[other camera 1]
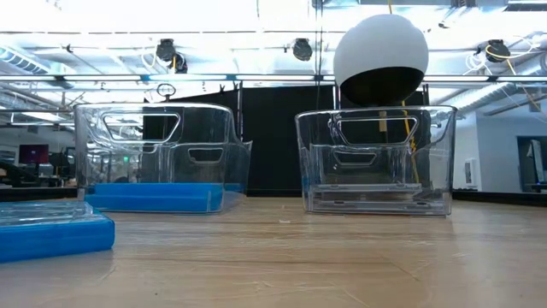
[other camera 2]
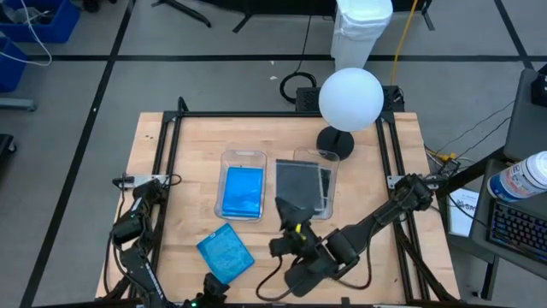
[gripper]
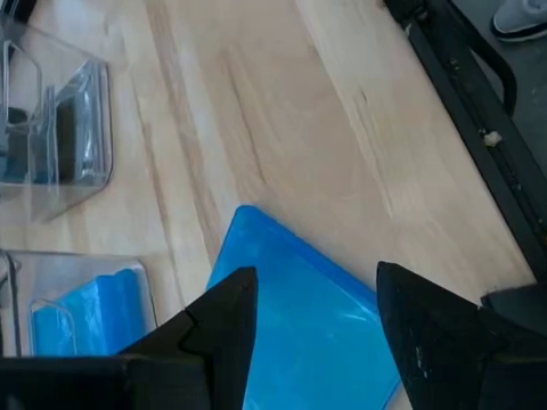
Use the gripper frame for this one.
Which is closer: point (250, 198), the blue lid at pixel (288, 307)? blue lid at pixel (288, 307)
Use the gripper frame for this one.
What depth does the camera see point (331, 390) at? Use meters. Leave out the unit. 0.187
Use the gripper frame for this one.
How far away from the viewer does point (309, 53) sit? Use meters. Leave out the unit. 0.224
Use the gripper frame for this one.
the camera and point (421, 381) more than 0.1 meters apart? no
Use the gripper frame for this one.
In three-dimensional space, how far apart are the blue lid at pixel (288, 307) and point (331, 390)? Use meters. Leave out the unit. 0.047
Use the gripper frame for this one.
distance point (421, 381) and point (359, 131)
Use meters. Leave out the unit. 0.145
